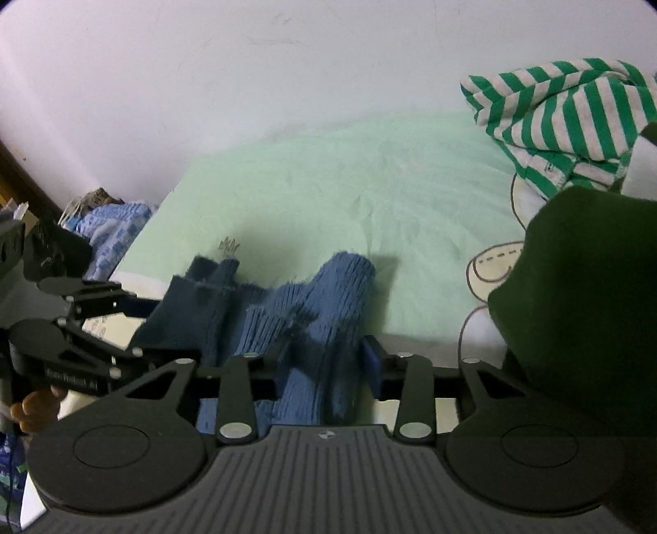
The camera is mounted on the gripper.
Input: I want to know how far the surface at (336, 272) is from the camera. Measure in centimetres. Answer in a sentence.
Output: The surface at (336, 272) appears at a camera distance of 16.0 cm.
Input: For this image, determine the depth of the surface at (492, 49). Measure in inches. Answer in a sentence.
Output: The distance between the lens and the surface at (492, 49) is 7.0 in.
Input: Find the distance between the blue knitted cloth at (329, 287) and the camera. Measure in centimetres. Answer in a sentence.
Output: In this image, the depth of the blue knitted cloth at (329, 287) is roughly 15.6 cm.
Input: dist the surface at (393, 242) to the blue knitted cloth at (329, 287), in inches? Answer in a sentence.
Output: The actual distance between the surface at (393, 242) and the blue knitted cloth at (329, 287) is close to 2.8 in.
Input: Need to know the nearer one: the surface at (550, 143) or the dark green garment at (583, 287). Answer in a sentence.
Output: Of the surface at (550, 143) and the dark green garment at (583, 287), the lower depth value goes to the dark green garment at (583, 287).
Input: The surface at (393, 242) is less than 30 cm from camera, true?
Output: yep
